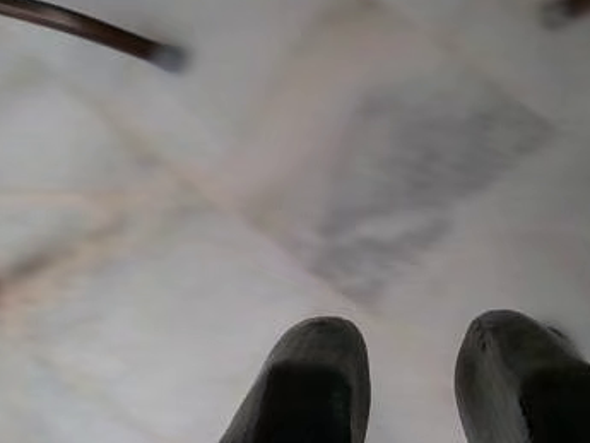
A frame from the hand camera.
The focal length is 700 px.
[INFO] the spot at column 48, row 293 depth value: 78 centimetres
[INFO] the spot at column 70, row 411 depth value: 75 centimetres
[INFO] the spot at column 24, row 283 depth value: 79 centimetres
